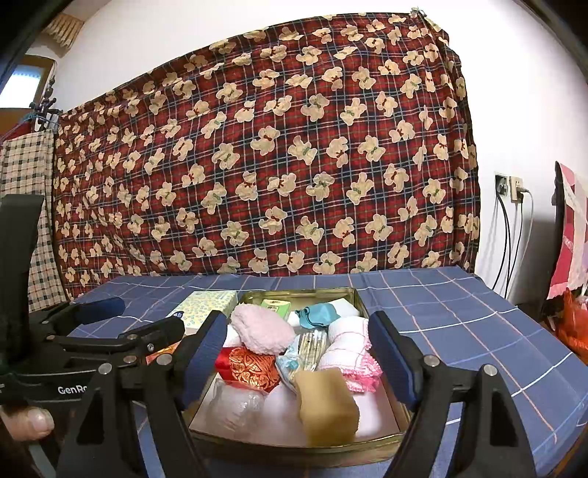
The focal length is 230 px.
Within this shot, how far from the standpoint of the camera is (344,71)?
43.5cm

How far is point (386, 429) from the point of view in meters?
0.15

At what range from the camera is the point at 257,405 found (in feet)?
0.59

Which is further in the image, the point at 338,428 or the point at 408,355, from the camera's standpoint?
the point at 338,428

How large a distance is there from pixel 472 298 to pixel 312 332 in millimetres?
374

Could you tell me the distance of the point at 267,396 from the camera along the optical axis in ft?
0.68

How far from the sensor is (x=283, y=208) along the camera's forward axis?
564 millimetres

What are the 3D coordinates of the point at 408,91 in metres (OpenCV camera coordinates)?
(0.313, -0.452, 0.453)

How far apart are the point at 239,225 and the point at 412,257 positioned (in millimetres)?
485

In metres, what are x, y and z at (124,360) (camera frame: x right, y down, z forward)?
(-0.077, 0.048, 0.070)

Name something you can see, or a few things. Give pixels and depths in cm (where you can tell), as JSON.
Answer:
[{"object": "teal cloth", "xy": [316, 314], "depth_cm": 27.9}, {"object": "tan sponge block", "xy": [325, 405], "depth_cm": 13.4}, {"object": "clear plastic bag", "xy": [235, 405]}, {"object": "gold metal tray", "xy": [323, 292], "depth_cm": 39.2}, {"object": "tissue pack", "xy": [204, 305], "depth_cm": 33.3}, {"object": "pink fluffy roll", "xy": [263, 329], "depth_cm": 23.4}]

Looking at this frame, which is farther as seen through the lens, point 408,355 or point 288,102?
point 288,102

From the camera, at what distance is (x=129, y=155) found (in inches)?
20.82

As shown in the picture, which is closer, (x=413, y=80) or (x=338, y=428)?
(x=338, y=428)

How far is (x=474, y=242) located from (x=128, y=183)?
1082 mm

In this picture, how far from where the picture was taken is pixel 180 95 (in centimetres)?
48.2

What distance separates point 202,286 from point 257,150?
1.234 feet

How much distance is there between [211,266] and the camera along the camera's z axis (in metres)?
0.62
